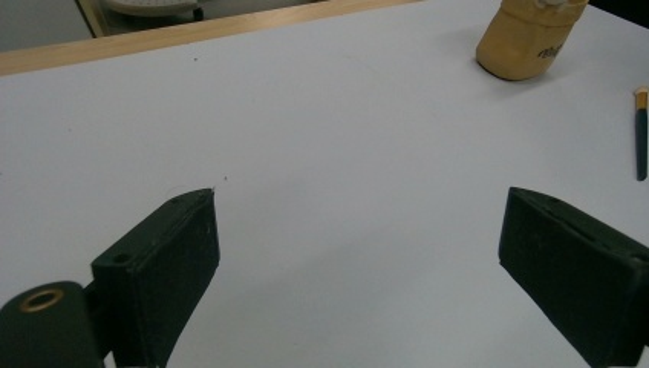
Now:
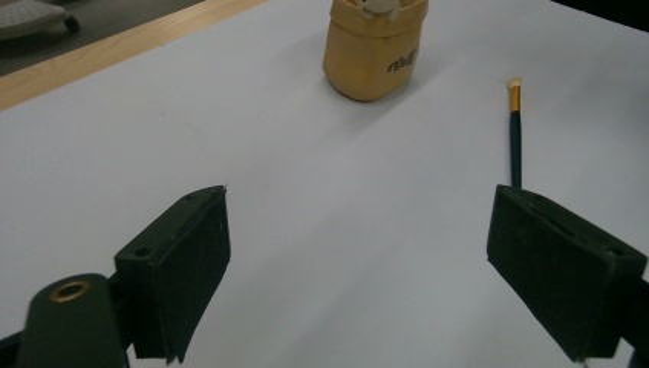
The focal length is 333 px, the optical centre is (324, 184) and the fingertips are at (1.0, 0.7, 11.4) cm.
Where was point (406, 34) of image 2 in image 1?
[562, 28]
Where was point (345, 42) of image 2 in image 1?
[509, 26]
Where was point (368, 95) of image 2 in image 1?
[514, 74]
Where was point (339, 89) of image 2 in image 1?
[487, 68]
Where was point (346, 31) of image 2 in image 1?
[513, 17]
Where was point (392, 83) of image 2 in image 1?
[536, 69]
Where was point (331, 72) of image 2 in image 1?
[485, 52]
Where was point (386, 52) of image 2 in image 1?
[542, 40]
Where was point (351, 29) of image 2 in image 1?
[519, 16]
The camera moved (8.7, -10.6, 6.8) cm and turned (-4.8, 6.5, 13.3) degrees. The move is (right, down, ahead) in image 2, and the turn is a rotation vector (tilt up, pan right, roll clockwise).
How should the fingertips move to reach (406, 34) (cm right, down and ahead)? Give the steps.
Match in image 1: (562, 28)
Lens distortion: small
With the camera's turn undone = (562, 28) rotated by (4.8, -6.5, -13.3) degrees = (476, -42)
Parallax in y = -42 - 34 = -76 px
Pixels from centre = -42 - 184 = -226 px
Depth = (focal length · move down - pixels from centre · move ahead) / parallax = (333 · (-10.6) - (-226) · 6.8) / (-76) = (-3529.8 - (-1536.8)) / (-76) = -1993 / (-76) = 26.2 cm
Right of the camera = (x - centre x) · depth / focal length = (406 - 324) · 26.2 / 333 = 6.5 cm
Down from the camera = (y - centre y) · depth / focal length = (34 - 184) · 26.2 / 333 = -11.8 cm
Offset = (right, down, depth) - fingertips = (6.5, -11.8, 26.2) - (1.0, 0.7, 11.4) = (5.5, -12.5, 14.8) cm
Between the fingers? no
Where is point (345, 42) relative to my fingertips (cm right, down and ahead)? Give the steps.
Match in image 1: (509, 26)
Lens distortion: small
With the camera's turn undone = (509, 26) rotated by (4.8, -6.5, -13.3) degrees = (427, -35)
Parallax in x = 427 - 345 = 82 px
Pixels from centre = 427 - 324 = 103 px
Depth = (focal length · move right - pixels from centre · move ahead) / parallax = (333 · 8.7 - 103 · 6.8) / 82 = (2897.1 - 700.4) / 82 = 2196.7 / 82 = 26.8 cm
Right of the camera = (x - centre x) · depth / focal length = (345 - 324) · 26.8 / 333 = 1.7 cm
Down from the camera = (y - centre y) · depth / focal length = (42 - 184) · 26.8 / 333 = -11.4 cm
Offset = (right, down, depth) - fingertips = (1.7, -11.4, 26.8) - (1.0, 0.7, 11.4) = (0.7, -12.1, 15.4) cm
Between the fingers? no
